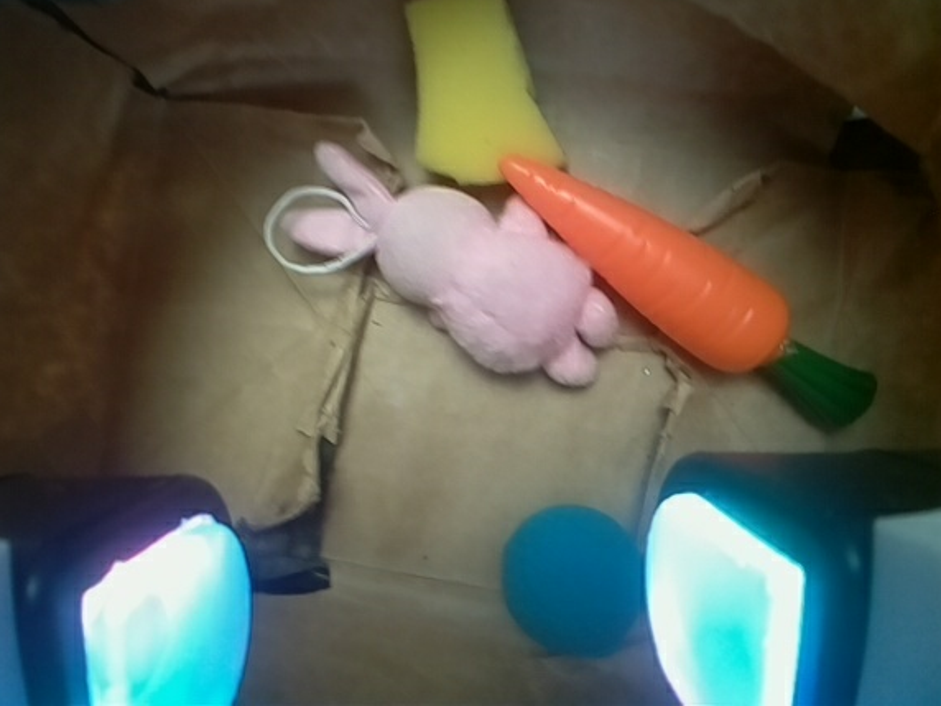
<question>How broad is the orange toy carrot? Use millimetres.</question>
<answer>roughly 26mm</answer>
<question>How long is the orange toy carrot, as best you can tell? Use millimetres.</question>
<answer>roughly 127mm</answer>
